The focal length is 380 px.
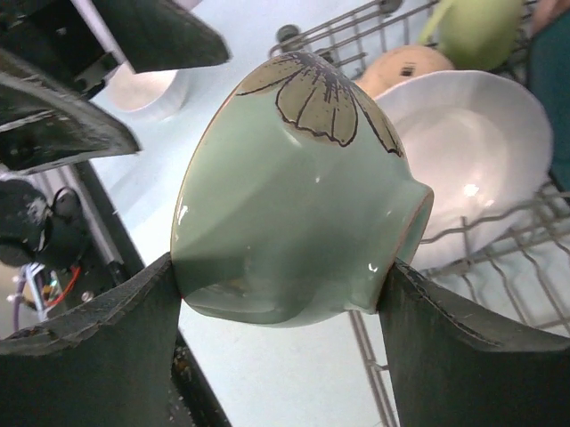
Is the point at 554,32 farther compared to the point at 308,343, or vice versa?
the point at 308,343

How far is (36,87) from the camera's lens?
14.6 cm

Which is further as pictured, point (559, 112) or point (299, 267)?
point (559, 112)

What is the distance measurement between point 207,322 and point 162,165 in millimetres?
244

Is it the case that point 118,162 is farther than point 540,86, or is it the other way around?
point 118,162

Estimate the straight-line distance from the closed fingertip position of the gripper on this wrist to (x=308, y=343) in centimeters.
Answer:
26.8

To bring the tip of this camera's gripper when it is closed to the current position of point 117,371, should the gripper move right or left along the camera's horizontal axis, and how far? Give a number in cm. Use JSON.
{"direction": "left", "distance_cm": 3.5}

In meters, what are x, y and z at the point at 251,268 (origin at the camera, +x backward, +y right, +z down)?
(-0.121, -0.011, 0.017)

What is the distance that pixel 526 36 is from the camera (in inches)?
16.46

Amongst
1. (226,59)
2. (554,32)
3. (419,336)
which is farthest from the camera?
(554,32)

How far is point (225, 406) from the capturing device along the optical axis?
1.293 ft

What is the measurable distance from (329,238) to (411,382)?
0.152ft

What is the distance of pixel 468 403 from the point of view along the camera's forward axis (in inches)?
2.83

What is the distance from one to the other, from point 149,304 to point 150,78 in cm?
57.9

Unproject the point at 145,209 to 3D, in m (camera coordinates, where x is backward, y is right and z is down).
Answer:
(-0.533, -0.195, -0.006)

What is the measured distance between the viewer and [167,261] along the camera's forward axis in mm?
128

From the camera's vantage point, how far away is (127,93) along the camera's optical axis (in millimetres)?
596

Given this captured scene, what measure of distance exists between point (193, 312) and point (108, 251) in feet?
0.536

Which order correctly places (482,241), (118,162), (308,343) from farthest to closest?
(118,162) > (308,343) > (482,241)

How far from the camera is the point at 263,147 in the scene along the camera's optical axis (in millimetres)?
118

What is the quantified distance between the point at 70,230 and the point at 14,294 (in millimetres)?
143

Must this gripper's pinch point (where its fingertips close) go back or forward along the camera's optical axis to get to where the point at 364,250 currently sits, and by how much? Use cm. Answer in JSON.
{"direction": "back", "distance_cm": 2.4}

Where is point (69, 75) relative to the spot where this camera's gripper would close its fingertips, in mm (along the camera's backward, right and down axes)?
(-60, -117, -95)

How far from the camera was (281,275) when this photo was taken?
122 millimetres

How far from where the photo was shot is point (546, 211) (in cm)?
36.3

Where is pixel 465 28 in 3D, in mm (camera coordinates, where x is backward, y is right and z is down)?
(-380, 179, -185)

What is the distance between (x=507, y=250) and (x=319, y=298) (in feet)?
0.992
